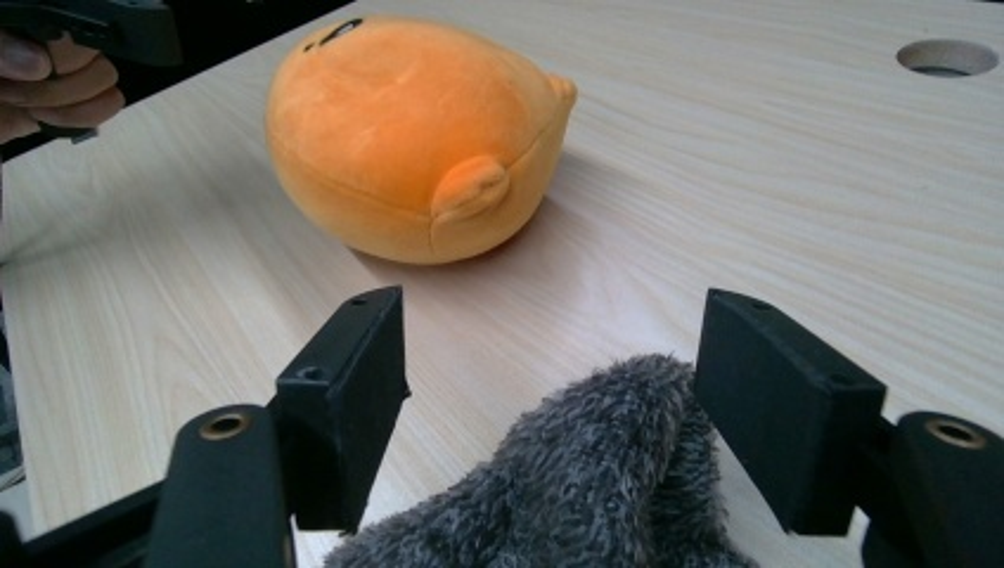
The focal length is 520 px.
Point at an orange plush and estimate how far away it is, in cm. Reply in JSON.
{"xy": [415, 117], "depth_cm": 20.4}
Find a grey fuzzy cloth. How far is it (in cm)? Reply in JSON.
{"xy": [590, 493], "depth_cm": 10.5}
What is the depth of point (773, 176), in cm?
26.9
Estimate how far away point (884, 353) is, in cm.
19.3
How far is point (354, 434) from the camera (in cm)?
7.4
